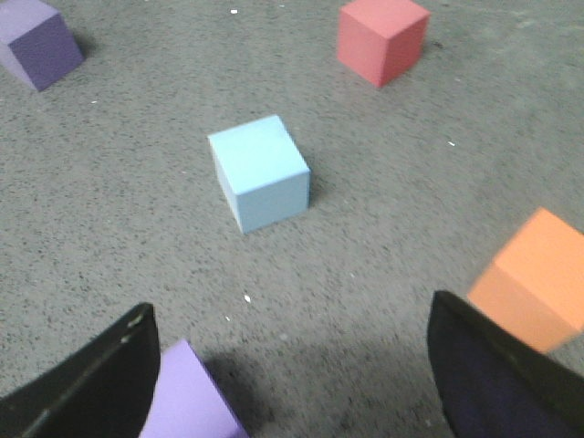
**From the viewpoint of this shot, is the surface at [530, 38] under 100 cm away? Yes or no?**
yes

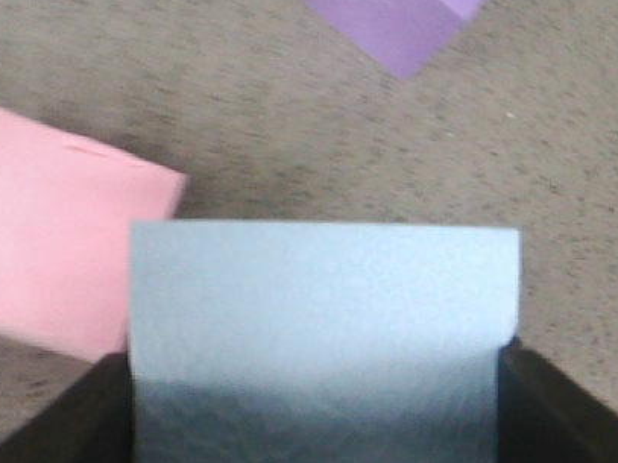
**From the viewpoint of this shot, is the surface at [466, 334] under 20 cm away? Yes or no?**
yes

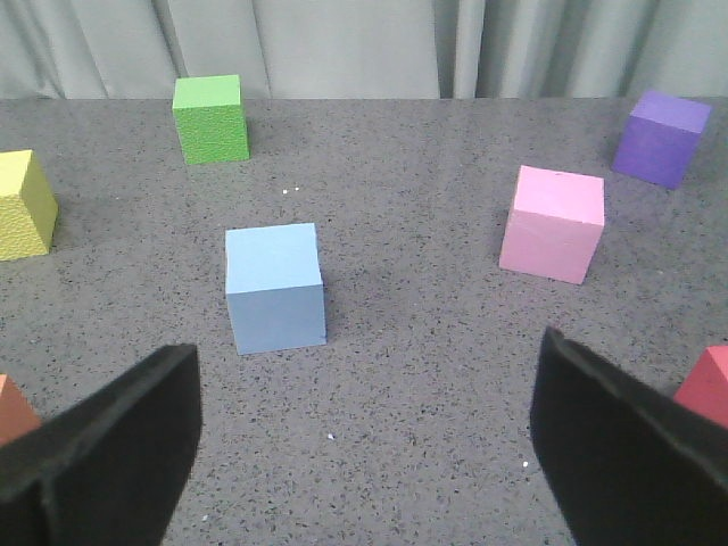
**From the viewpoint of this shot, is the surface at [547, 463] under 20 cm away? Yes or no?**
yes

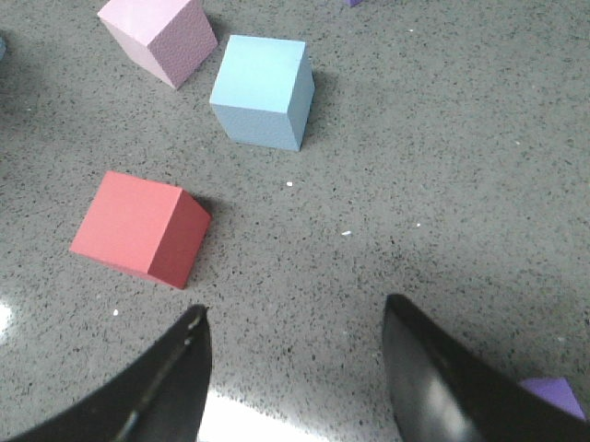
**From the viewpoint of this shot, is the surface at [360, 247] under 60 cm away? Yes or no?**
yes

